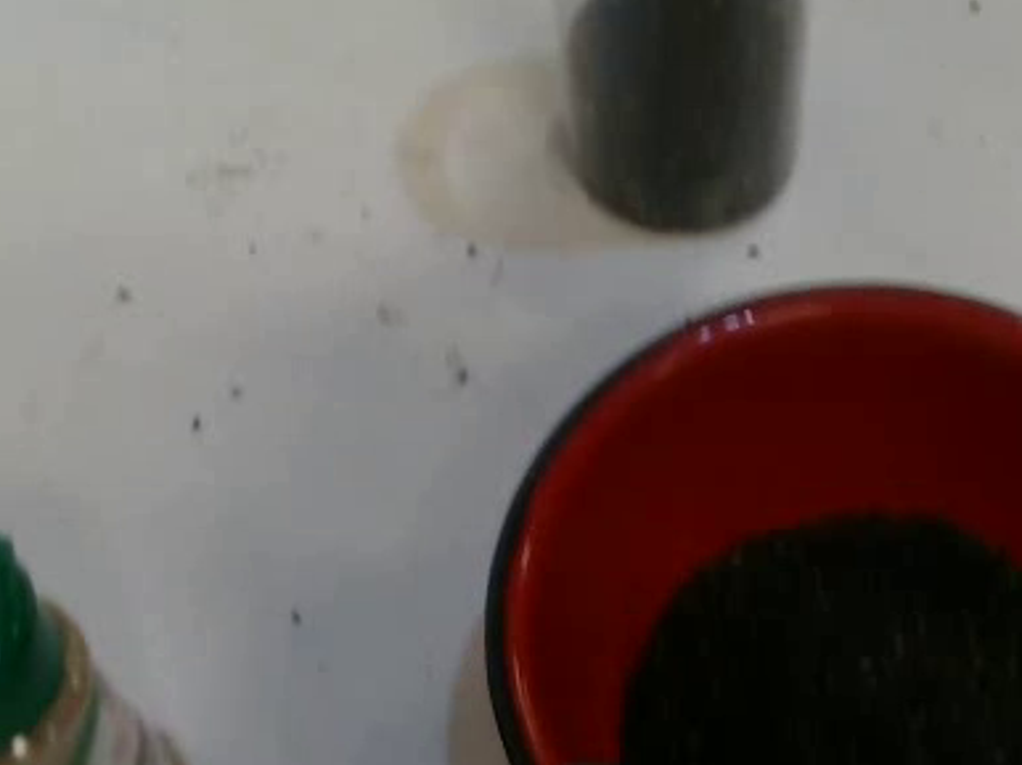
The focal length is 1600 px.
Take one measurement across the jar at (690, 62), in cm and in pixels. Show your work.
Real size ≈ 5.9 cm
Edges: (565, 62), (800, 62)
Apparent size = 800 − 565 = 235 px
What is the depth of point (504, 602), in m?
0.324
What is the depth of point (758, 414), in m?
0.367
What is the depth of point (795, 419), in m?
0.371
